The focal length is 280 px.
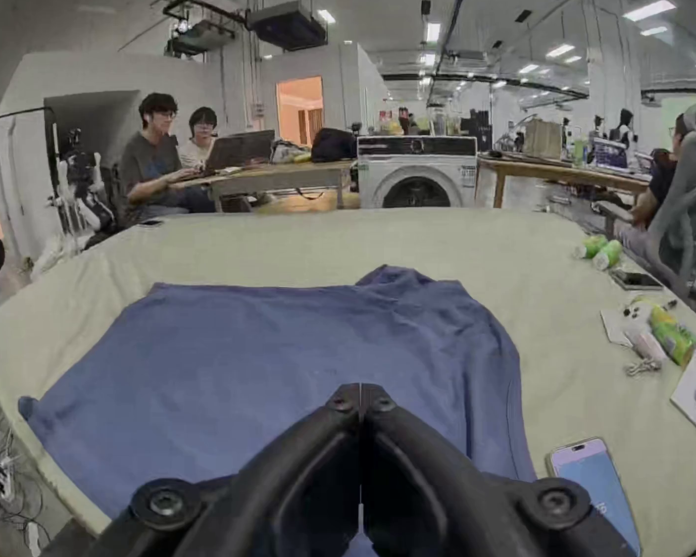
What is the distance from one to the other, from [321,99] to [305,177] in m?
5.33

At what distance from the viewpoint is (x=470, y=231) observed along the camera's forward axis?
0.75m

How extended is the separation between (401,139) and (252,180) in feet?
2.47

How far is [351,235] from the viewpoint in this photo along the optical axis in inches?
30.61

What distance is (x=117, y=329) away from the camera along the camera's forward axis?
0.40 metres

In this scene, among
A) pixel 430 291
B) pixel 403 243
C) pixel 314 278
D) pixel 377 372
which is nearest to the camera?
pixel 377 372

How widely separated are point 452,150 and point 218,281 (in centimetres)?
114.4

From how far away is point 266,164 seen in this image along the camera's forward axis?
139.0cm

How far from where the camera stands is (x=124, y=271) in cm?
63.4

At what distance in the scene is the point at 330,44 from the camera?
4618 millimetres

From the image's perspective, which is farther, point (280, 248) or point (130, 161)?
point (130, 161)

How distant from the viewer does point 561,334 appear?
1.081 ft

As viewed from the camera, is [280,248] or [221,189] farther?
[221,189]

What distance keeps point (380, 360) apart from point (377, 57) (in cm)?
820.5

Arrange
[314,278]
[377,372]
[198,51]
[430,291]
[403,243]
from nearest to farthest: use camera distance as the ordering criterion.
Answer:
[377,372]
[430,291]
[314,278]
[403,243]
[198,51]

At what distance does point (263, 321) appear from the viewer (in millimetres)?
418

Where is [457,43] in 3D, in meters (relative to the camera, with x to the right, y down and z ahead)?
(2.849, -6.159, 5.286)

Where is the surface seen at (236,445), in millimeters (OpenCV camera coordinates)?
(-112, 167, 237)

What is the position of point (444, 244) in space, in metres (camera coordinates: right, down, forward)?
(0.241, -0.083, 0.670)

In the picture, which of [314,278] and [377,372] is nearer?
[377,372]

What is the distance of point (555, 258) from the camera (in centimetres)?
54.7

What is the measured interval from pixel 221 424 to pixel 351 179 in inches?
50.49

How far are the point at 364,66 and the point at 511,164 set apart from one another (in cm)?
593.6
